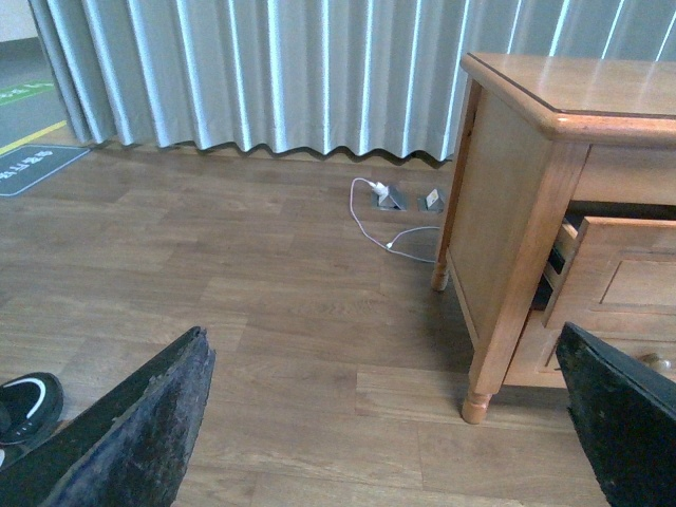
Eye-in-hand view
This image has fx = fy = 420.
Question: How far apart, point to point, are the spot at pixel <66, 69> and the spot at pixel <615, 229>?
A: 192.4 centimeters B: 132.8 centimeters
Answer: A

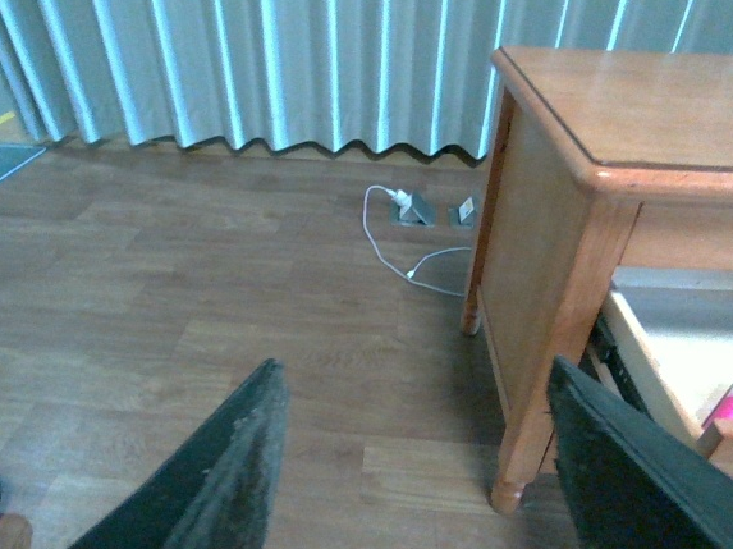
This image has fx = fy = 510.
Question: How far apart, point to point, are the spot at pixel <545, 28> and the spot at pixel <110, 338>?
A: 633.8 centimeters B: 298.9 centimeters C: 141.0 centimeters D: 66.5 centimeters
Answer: C

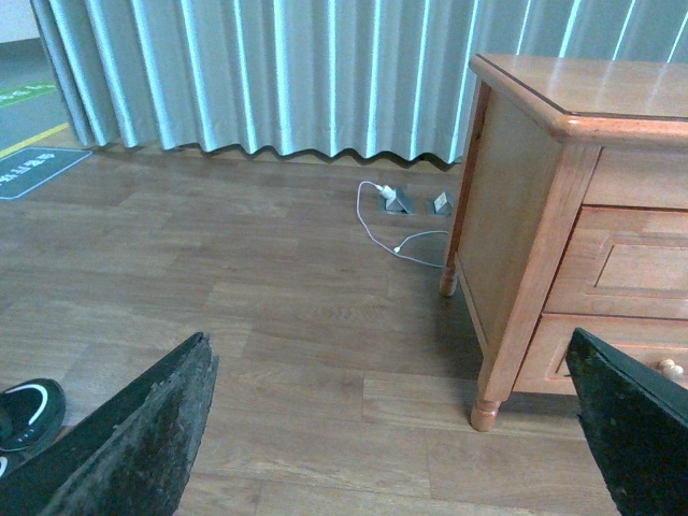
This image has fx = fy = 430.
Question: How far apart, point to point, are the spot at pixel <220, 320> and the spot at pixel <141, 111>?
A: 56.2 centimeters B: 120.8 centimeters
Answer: B

